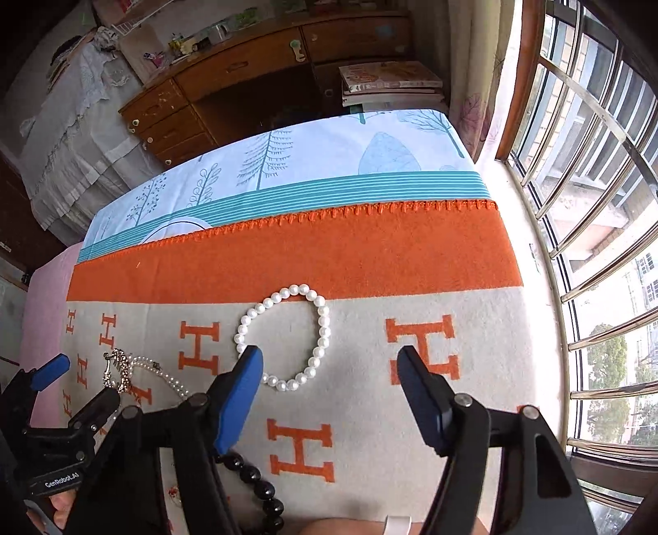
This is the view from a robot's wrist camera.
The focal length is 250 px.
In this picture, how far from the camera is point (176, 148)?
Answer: 882 millimetres.
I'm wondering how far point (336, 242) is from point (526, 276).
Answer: Approximately 556 millimetres.
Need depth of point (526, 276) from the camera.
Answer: I'd say 480 millimetres.
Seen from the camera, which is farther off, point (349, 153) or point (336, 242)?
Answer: That would be point (349, 153).
